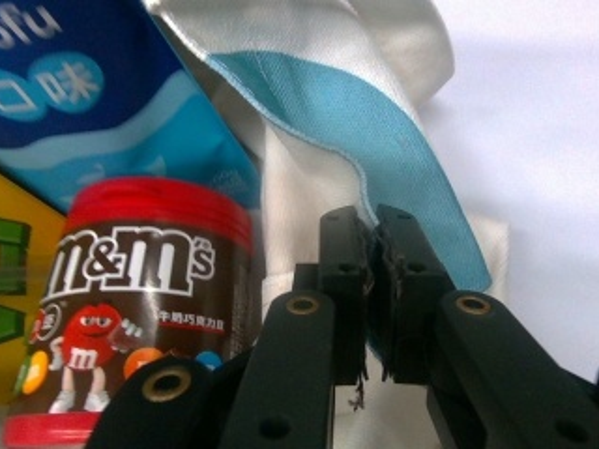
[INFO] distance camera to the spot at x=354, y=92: 118 millimetres
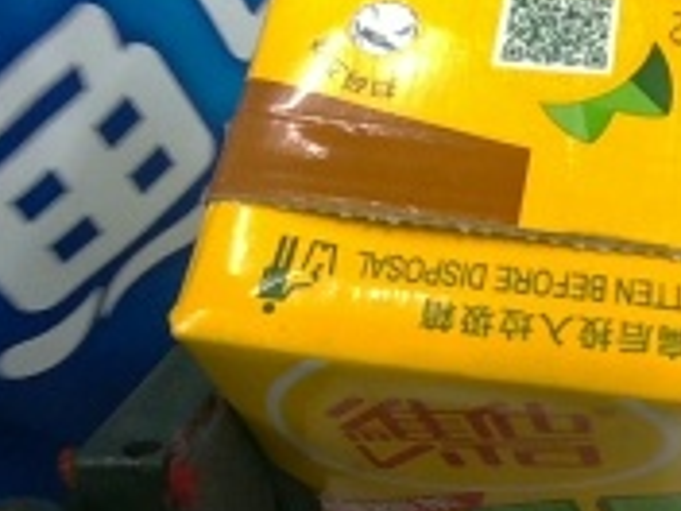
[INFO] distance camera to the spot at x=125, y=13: 108 millimetres
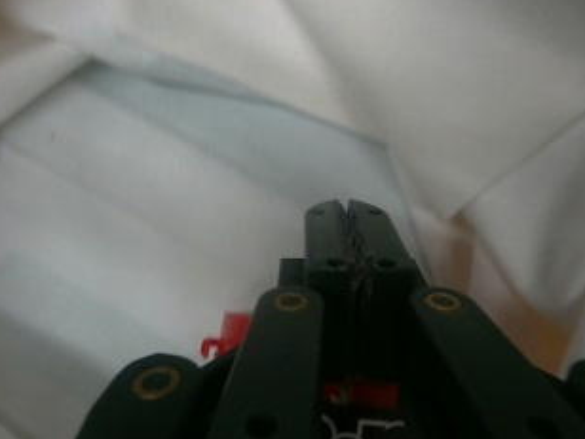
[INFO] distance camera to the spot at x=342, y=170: 169 millimetres
